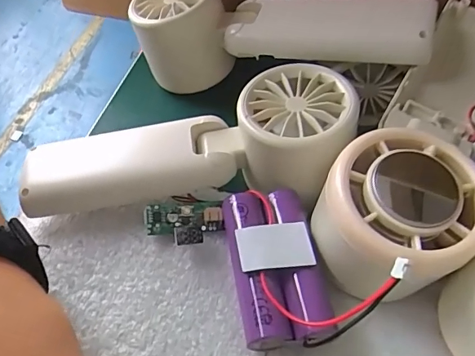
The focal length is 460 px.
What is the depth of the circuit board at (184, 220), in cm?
21.7
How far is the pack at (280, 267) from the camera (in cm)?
19.6
